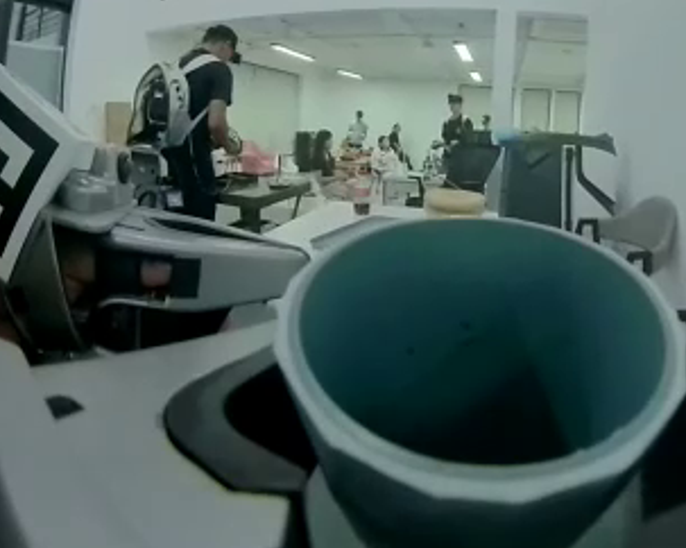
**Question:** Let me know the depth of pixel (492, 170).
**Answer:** From where the picture was taken, pixel (492, 170) is about 8.4 feet away.

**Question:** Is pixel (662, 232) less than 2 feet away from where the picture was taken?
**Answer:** nope

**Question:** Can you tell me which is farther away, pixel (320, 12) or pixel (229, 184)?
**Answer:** In this photo, of pixel (320, 12) and pixel (229, 184), the more distant one is pixel (320, 12).

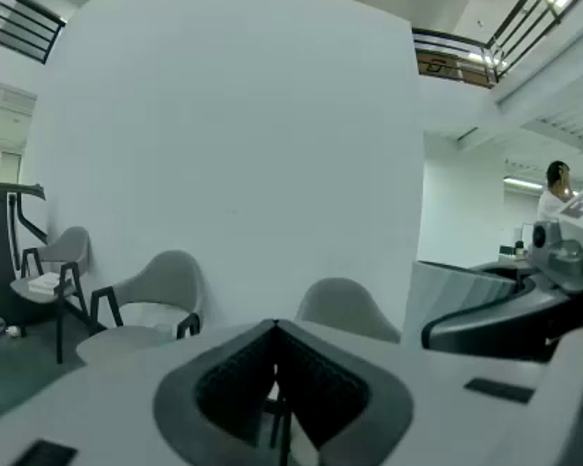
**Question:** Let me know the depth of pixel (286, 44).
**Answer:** From where the picture was taken, pixel (286, 44) is about 2.7 feet away.

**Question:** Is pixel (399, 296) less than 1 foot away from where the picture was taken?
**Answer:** nope

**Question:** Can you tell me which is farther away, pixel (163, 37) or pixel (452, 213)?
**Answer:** In this photo, of pixel (163, 37) and pixel (452, 213), the more distant one is pixel (452, 213).

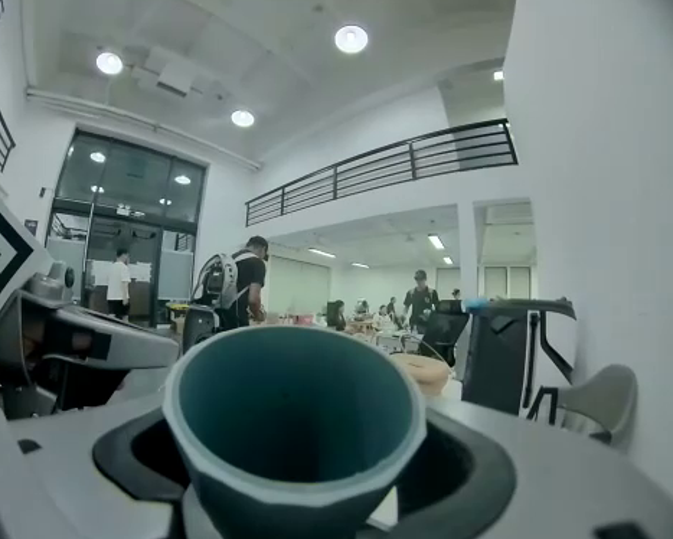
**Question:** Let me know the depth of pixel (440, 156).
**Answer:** From where the picture was taken, pixel (440, 156) is about 10.5 feet away.

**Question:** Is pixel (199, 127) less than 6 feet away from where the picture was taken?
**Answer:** nope

